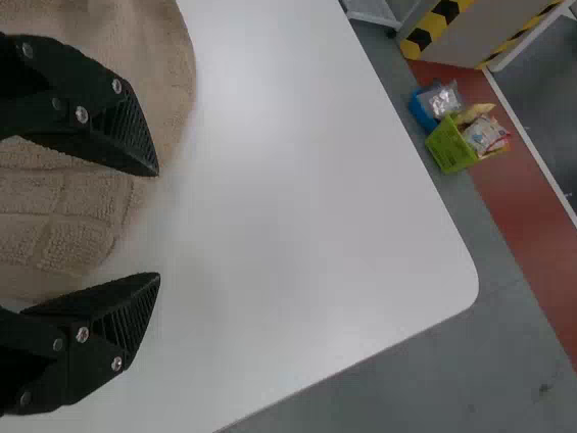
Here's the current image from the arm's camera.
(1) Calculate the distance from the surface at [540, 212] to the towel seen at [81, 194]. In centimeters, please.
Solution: 254.1 centimeters or so.
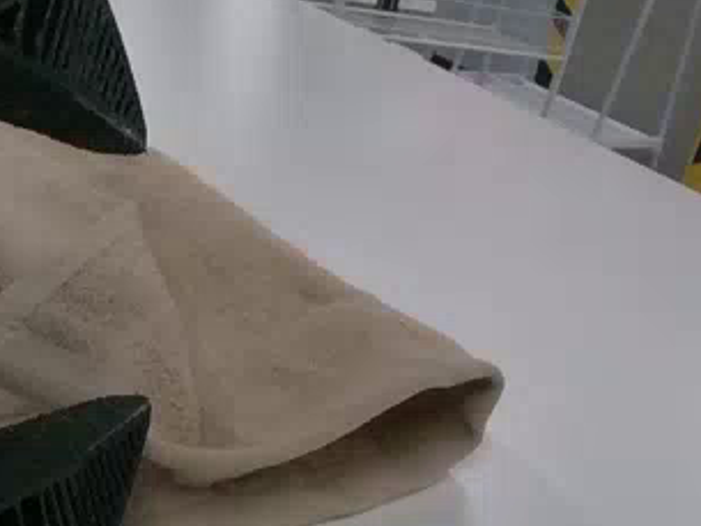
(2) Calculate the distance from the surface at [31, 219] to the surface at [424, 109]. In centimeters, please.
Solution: 39.1 centimeters or so.
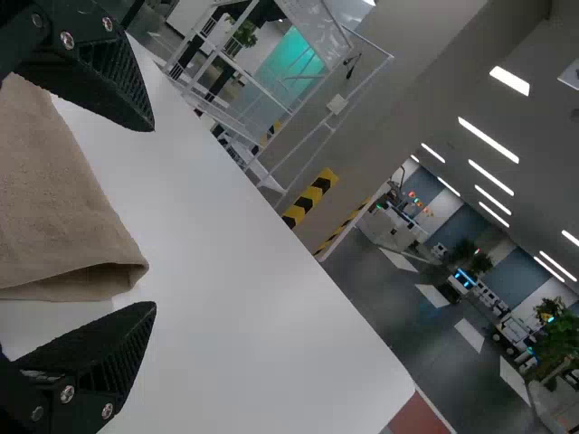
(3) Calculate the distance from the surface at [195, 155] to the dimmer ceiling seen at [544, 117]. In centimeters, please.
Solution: 456.0 centimeters or so.
